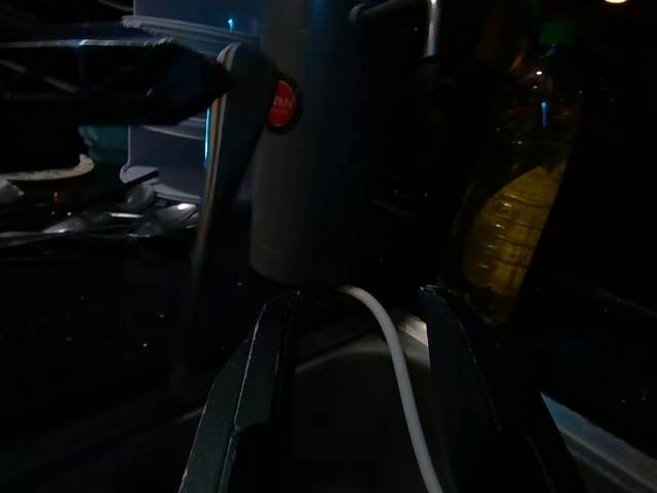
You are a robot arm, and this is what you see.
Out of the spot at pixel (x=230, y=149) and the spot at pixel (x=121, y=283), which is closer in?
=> The spot at pixel (x=230, y=149)
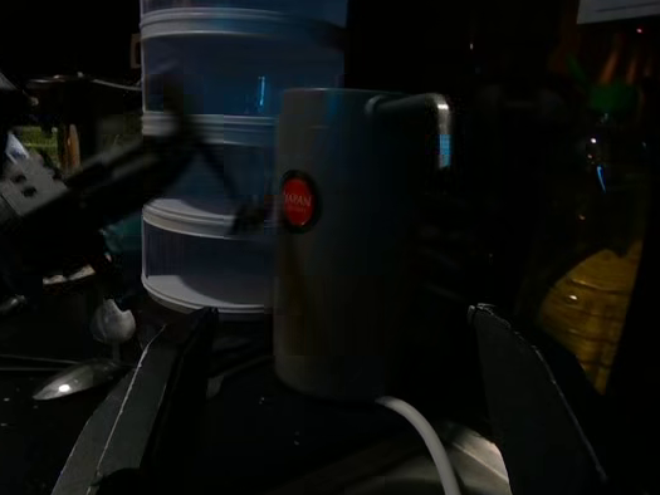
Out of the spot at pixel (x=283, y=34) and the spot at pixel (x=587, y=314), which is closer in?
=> The spot at pixel (x=587, y=314)
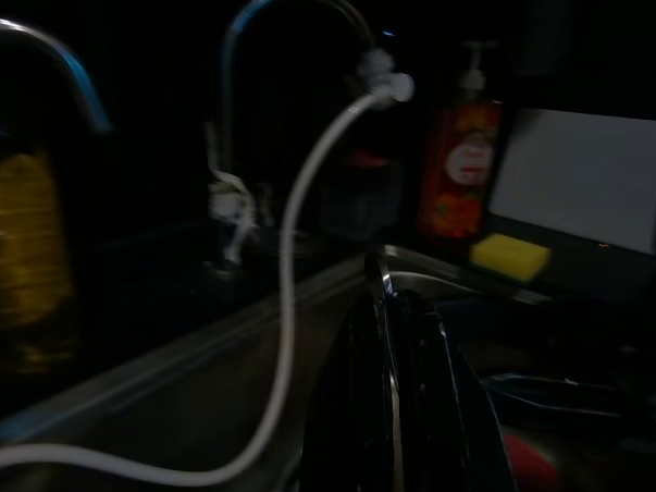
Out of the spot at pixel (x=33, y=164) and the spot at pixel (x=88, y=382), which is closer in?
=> The spot at pixel (x=33, y=164)
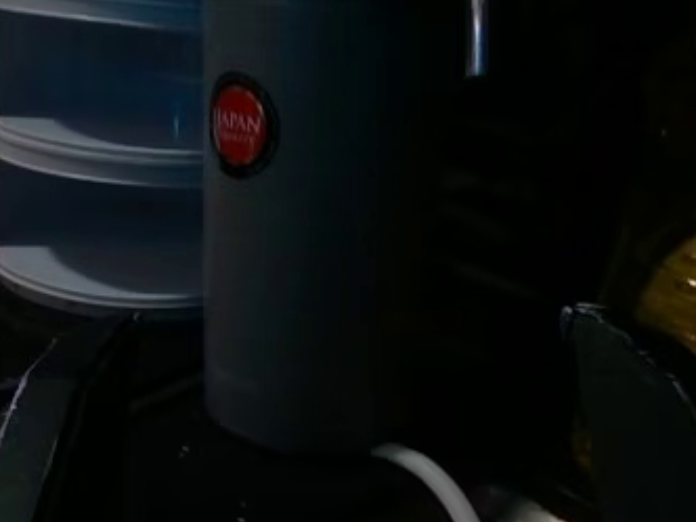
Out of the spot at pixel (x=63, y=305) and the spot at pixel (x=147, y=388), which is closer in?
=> The spot at pixel (x=147, y=388)
